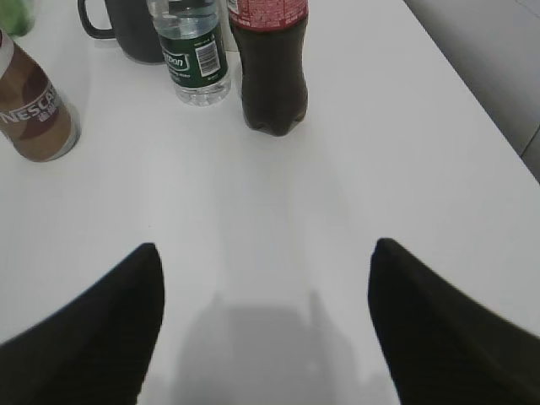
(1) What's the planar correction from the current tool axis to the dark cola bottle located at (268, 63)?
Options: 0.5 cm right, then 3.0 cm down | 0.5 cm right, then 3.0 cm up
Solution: 0.5 cm right, then 3.0 cm up
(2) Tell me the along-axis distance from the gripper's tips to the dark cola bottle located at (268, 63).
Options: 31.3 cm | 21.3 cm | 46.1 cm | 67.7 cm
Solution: 21.3 cm
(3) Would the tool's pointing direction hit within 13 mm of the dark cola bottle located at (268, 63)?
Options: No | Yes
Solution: No
